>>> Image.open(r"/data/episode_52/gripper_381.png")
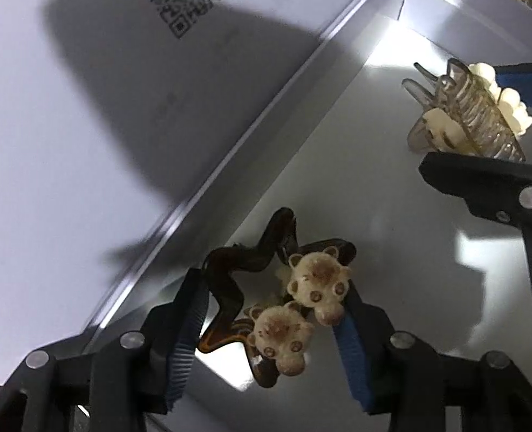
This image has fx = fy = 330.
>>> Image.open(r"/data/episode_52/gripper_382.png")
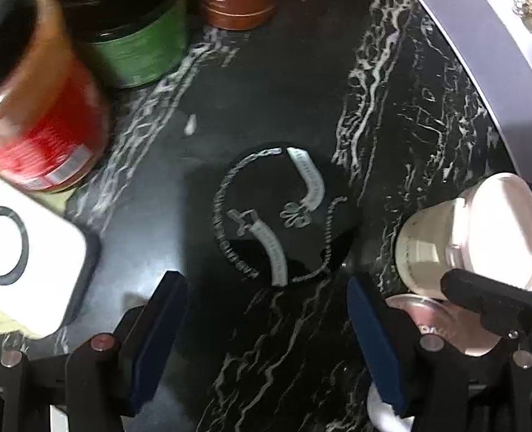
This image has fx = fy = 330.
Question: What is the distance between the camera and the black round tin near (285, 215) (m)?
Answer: 0.145 m.

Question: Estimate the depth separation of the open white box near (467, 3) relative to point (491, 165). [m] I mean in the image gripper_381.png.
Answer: 0.027 m.

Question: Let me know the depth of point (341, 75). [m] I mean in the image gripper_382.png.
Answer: 0.197 m.

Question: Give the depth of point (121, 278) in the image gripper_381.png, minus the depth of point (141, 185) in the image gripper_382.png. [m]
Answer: -0.086 m.

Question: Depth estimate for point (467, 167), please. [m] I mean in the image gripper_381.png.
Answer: 0.089 m.

